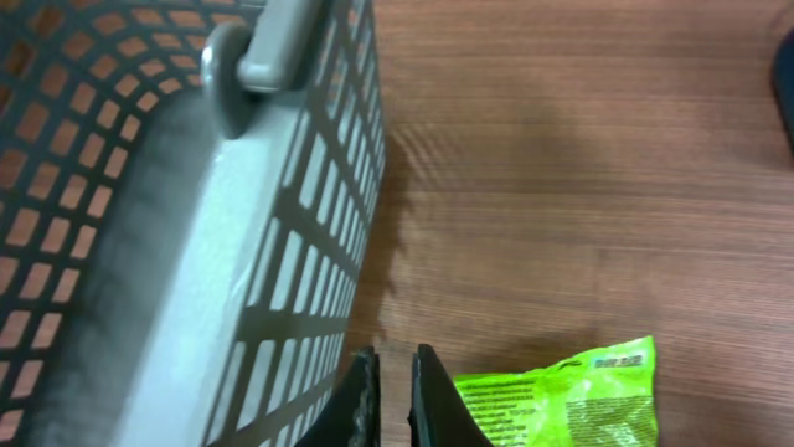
required lateral move for the green bag at (x=575, y=404): Right.
Vertical direction from the gripper's centerline to the green bag at (x=575, y=404) in wrist view: Down.
the green bag at (x=575, y=404) ahead of fingertips along the approach axis: 0.127 m.
